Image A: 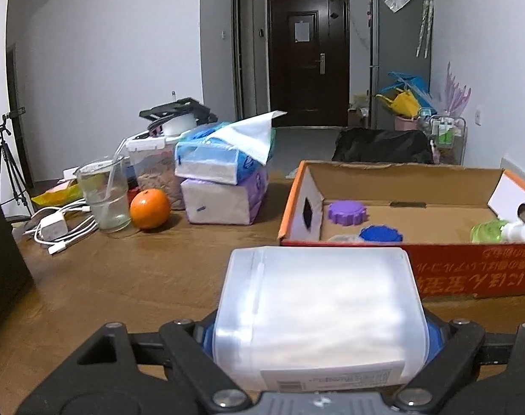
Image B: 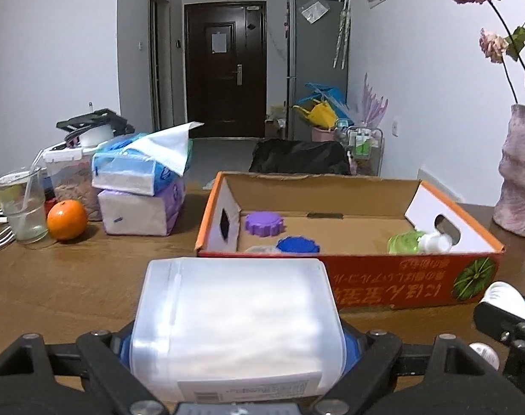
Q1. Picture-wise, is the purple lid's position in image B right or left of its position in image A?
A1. Left.

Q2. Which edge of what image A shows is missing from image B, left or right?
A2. Left.

